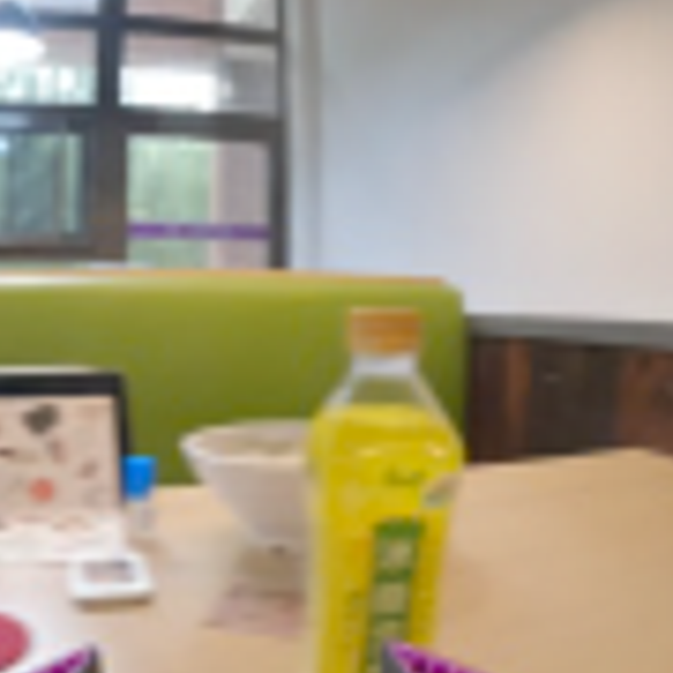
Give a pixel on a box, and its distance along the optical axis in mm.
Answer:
[33,467], 692 mm

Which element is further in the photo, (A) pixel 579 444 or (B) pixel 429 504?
(A) pixel 579 444

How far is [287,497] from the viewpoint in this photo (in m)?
0.531

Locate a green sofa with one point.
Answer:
(175, 332)

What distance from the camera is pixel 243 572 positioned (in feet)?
1.754

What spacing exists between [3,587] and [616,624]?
0.495m

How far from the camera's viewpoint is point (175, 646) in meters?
0.399

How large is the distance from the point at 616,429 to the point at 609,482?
328 millimetres

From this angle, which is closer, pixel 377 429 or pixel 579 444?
pixel 377 429

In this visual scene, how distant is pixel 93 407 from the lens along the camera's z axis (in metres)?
0.751

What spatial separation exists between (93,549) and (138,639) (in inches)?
7.26

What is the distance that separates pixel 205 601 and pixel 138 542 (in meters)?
0.144

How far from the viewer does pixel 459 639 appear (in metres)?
0.426

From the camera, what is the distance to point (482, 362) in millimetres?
1563

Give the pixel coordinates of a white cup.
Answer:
[250,512]

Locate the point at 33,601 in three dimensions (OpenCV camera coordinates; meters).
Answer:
(-0.233, 0.207, 0.441)

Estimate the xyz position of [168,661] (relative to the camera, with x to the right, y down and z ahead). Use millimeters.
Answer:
(-104, 211, 377)

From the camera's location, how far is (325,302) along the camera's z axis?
4.688 ft

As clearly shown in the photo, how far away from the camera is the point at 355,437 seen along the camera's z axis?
0.247 meters

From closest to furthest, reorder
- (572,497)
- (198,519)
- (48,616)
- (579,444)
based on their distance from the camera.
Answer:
(48,616) → (198,519) → (572,497) → (579,444)

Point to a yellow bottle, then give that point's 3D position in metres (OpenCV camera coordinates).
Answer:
[377,549], at (0.018, 0.082, 0.246)
